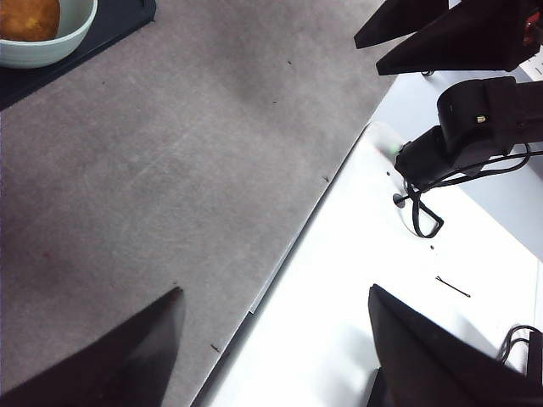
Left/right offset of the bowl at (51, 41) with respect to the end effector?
My estimate is 6.6 inches left.
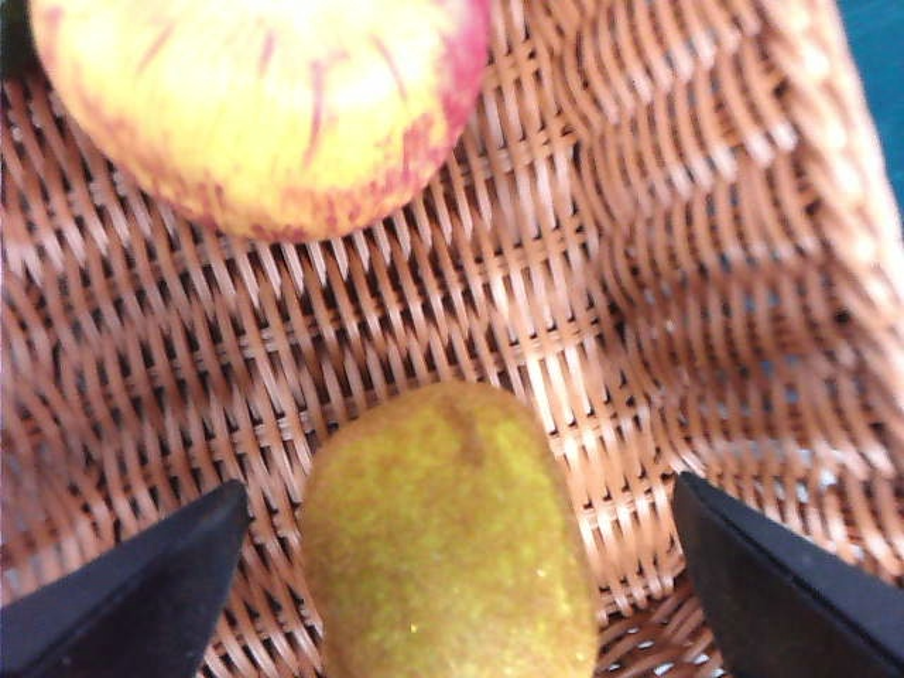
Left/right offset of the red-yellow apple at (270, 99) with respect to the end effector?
My estimate is 1.1 inches left.
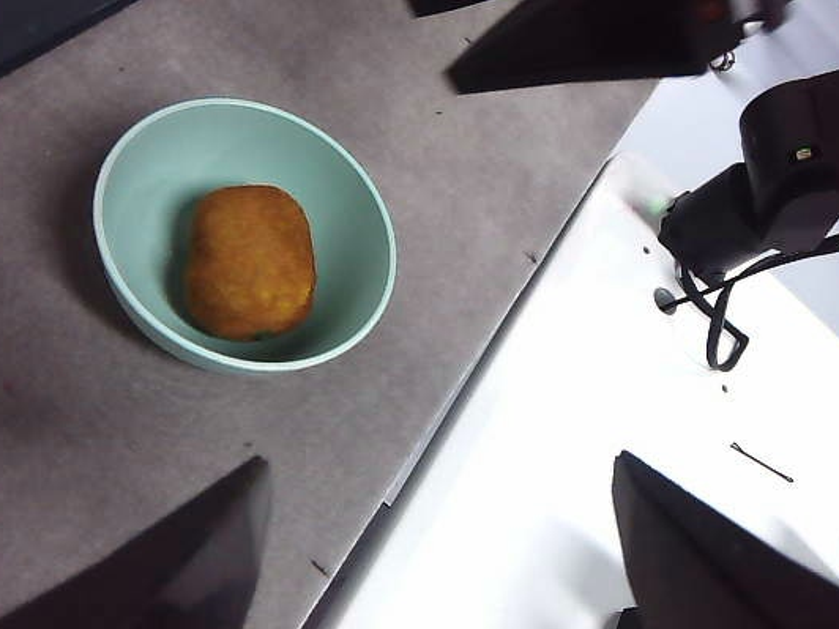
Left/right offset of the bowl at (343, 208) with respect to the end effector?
My estimate is 1.9 inches left.
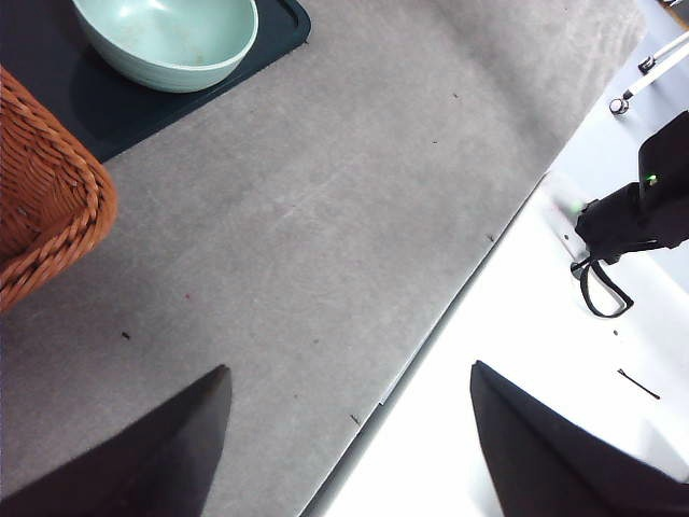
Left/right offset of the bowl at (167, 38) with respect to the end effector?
My estimate is 5.7 inches left.
